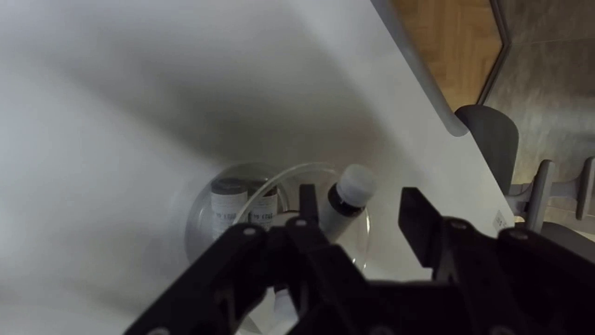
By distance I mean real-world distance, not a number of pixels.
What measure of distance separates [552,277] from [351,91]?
9.20 inches

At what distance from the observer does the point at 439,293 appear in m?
0.094

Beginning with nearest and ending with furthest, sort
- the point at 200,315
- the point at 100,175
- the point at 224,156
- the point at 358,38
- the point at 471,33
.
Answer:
1. the point at 200,315
2. the point at 100,175
3. the point at 224,156
4. the point at 358,38
5. the point at 471,33

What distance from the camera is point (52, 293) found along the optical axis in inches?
7.48

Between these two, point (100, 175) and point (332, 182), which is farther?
point (332, 182)

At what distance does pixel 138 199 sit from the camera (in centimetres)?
21.0

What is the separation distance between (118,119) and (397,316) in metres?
0.183

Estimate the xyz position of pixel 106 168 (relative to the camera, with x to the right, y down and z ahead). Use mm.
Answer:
(-111, -1, 196)

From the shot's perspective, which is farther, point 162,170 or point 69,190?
point 162,170

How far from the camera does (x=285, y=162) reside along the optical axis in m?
0.278

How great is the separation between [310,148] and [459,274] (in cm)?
20.8

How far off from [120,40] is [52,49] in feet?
0.106

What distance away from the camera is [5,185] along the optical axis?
0.169 metres

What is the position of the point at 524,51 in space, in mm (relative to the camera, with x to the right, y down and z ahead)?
(1530, -801, 2320)

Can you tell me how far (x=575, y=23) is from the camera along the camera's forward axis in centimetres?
216.0

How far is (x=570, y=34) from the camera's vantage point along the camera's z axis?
7.107 feet

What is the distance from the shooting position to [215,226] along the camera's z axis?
0.223m

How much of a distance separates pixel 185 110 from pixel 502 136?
1132 millimetres

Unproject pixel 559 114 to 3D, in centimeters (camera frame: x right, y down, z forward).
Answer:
(161.6, -33.9, 212.3)

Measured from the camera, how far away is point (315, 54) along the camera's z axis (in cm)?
27.7

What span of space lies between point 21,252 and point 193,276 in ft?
0.467

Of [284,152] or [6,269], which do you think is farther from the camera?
[284,152]

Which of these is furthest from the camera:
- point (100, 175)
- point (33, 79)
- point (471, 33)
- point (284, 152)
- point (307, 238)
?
point (471, 33)
